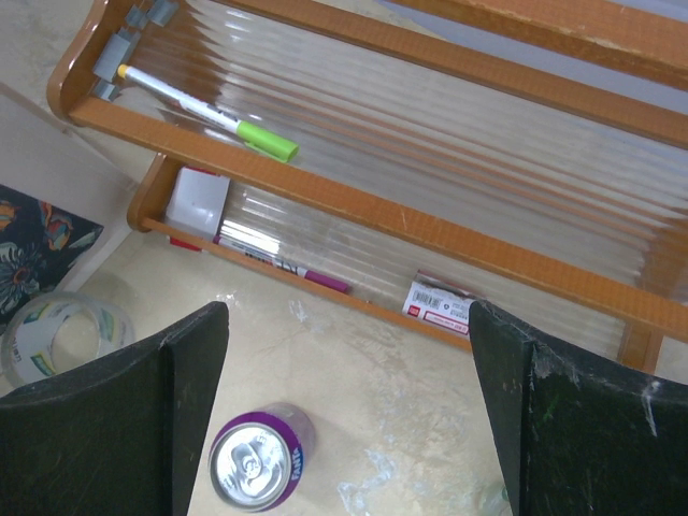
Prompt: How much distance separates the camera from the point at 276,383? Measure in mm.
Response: Around 399 mm.

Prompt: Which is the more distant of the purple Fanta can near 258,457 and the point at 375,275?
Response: The point at 375,275 sits farther back.

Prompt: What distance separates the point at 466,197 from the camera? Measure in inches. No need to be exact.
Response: Estimated at 17 in.

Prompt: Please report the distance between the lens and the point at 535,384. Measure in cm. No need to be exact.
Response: I'd say 10 cm.

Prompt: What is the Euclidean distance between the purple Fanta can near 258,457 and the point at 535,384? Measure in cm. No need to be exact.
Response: ~23 cm

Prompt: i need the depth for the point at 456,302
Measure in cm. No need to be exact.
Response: Somewhere near 39 cm.

